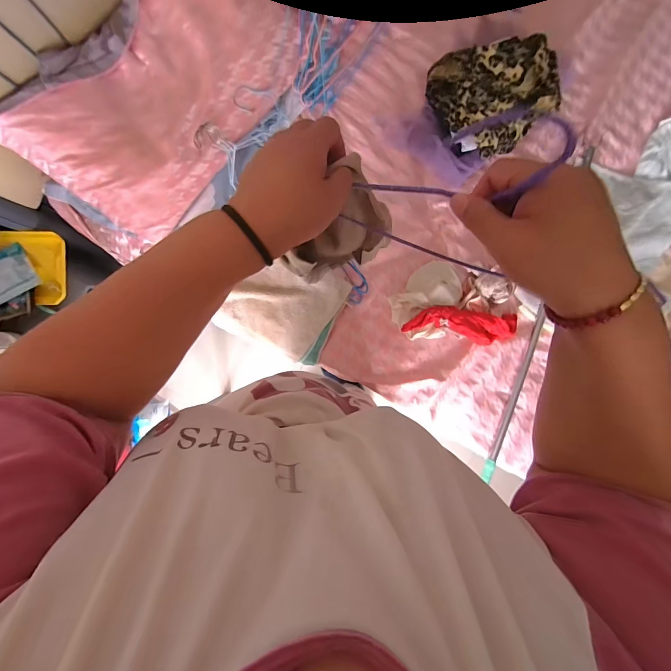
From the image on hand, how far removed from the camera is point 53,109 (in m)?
0.672

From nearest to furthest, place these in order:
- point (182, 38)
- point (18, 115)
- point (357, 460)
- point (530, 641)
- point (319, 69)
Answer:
point (530, 641)
point (357, 460)
point (18, 115)
point (182, 38)
point (319, 69)

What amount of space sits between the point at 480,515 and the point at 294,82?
1005mm

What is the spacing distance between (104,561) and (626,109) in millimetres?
1342

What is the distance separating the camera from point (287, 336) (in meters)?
0.855

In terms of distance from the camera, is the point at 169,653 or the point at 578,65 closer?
the point at 169,653

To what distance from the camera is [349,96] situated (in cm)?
86.2

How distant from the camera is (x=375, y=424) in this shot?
274mm

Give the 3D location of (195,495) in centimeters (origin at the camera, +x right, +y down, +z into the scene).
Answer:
(-8.2, 9.3, 18.6)

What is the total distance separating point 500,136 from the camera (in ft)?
2.549

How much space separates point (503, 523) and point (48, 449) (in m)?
0.292

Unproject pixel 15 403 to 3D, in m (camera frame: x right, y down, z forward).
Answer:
(-0.195, 0.042, 0.195)

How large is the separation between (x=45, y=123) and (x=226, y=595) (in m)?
0.951

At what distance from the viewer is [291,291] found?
861 millimetres

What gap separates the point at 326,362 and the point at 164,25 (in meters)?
0.887

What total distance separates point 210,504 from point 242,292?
0.720m

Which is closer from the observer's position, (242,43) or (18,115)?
(18,115)

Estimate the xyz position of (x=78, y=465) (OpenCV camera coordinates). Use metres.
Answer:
(-0.159, 0.081, 0.198)

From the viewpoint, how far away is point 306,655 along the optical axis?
0.131 m

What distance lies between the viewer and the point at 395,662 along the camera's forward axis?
132mm

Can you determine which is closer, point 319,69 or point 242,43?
point 242,43

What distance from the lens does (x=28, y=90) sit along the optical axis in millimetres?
661

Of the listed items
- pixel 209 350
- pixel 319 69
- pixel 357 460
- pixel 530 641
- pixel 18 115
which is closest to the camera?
pixel 530 641
